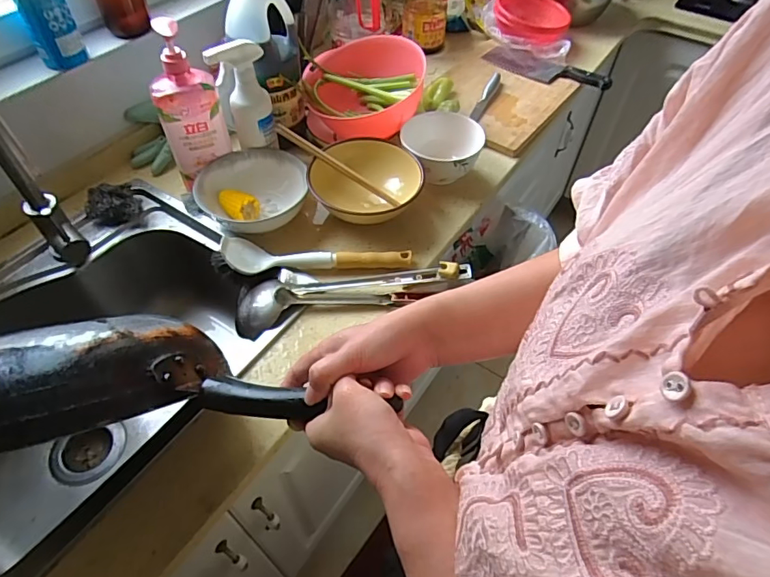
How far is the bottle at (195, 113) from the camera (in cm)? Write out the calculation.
Edges: (155, 17), (208, 163)
Physical size parallel to the image plane ≈ 23.2 cm
Apparent size = √((208 − 155)² + (163 − 17)²) = 155 px
Focal length ≈ 490 px
Distance from the camera = focal length × physical size ÷ apparent size = 490 × 23.2 ÷ 155 = 73.3 cm
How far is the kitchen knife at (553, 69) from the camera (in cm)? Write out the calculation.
Edges: (486, 52), (607, 89)
Physical size parallel to the image plane ≈ 28.0 cm
Apparent size = √((607 − 486)² + (89 − 52)²) = 127 px
Distance from the camera = focal length × physical size ÷ apparent size = 490 × 28.0 ÷ 127 = 108.0 cm
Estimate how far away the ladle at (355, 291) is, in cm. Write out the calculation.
Edges: (235, 322), (470, 265)
Physical size parallel to the image plane ≈ 35.1 cm
Apparent size = √((470 − 235)² + (322 − 265)²) = 242 px
Distance from the camera = focal length × physical size ÷ apparent size = 490 × 35.1 ÷ 242 = 71.1 cm
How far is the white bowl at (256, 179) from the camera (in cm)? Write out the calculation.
Edges: (192, 191), (308, 191)
Physical size parallel to the image plane ≈ 18.4 cm
Apparent size = 308 − 192 = 116 px
Distance from the camera = focal length × physical size ÷ apparent size = 490 × 18.4 ÷ 116 = 77.7 cm
